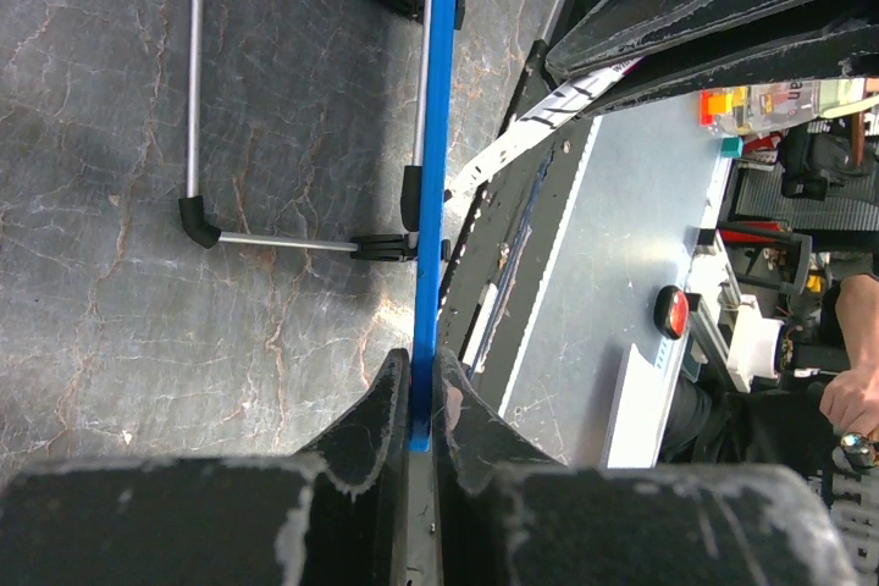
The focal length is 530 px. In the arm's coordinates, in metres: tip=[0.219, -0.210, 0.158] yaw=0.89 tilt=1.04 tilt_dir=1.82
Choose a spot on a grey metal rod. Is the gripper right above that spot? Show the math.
Grey metal rod: pixel (238, 238)
Spot straight below the gripper: (197, 308)
Error right in the image ≈ 0.021 m
Error up in the image ≈ 0.034 m
Image right, in the arm's axes = (cos(yaw), sin(yaw)) = (cos(0.89), sin(0.89)) = (0.629, 0.777)
Image up, in the arm's axes = (-sin(yaw), cos(yaw)) = (-0.777, 0.629)
Move = error right × image right + error up × image up = 0.021 × (0.629, 0.777) + 0.034 × (-0.777, 0.629) = (-0.013, 0.038) m
New position = tip + move = (0.219, -0.210) + (-0.013, 0.038) = (0.206, -0.172) m
Length of the move = √((-0.013)² + 0.038²) = 0.040 m
Lined up (within 0.02 m)? 0.040 ≥ 0.02, so no
